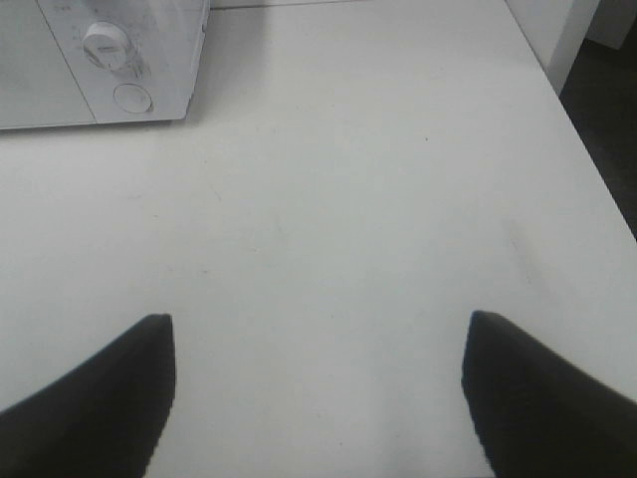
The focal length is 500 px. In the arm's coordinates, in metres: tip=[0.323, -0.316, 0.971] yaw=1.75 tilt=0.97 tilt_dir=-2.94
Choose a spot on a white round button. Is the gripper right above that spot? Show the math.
White round button: pixel (109, 49)
Where the gripper would land: below the picture
Offset right in the picture: about -0.180 m
Offset up in the picture: about 0.325 m
Picture right, in the arm's axes = (cos(yaw), sin(yaw)) = (cos(1.75), sin(1.75)) = (-0.178, 0.984)
Picture up, in the arm's axes = (-sin(yaw), cos(yaw)) = (-0.984, -0.178)
Move = offset right * picture right + offset up * picture up = -0.180 * (-0.178, 0.984) + 0.325 * (-0.984, -0.178) = (-0.288, -0.235) m
Target = tip + move = (0.323, -0.316) + (-0.288, -0.235) = (0.035, -0.551) m
Distance to move = sqrt((-0.288)^2 + (-0.235)^2) = 0.372 m
Lined up (within 0.02 m)? 0.372 >= 0.02, so no
